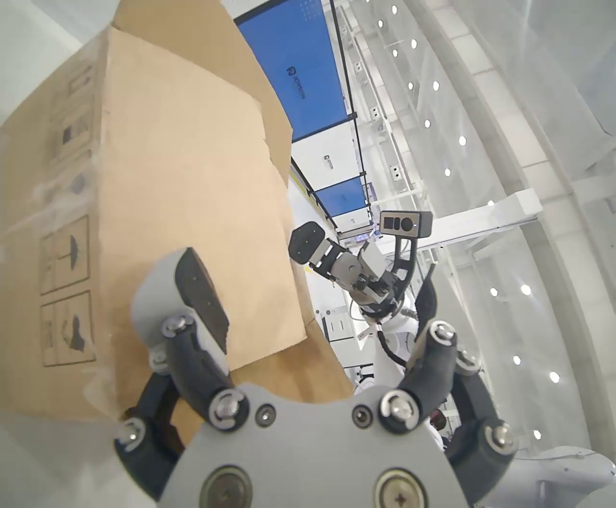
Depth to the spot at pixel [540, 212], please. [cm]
Roughly 612.4 cm from the viewpoint.
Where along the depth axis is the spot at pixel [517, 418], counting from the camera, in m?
Close to 5.961 m.
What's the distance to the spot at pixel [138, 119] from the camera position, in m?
It's 0.137 m away.
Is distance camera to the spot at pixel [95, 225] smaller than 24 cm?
Yes
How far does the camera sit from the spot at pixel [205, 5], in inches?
Estimated at 7.8 in.
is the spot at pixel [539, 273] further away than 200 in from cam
Yes
